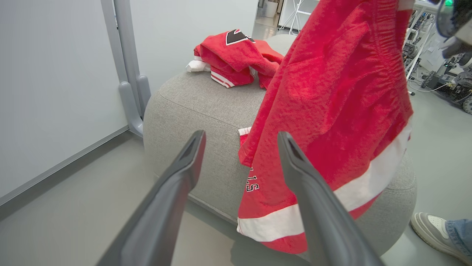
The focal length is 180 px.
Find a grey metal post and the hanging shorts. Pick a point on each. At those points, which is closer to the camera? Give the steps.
Grey metal post: pixel (127, 66), depth ≈ 59.0 cm
Hanging shorts: pixel (332, 122), depth ≈ 18.2 cm
Compare the depths: 18.2 < 59.0
Answer: hanging shorts
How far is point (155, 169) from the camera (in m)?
0.463
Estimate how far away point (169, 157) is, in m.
0.407
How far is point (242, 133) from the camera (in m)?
0.323
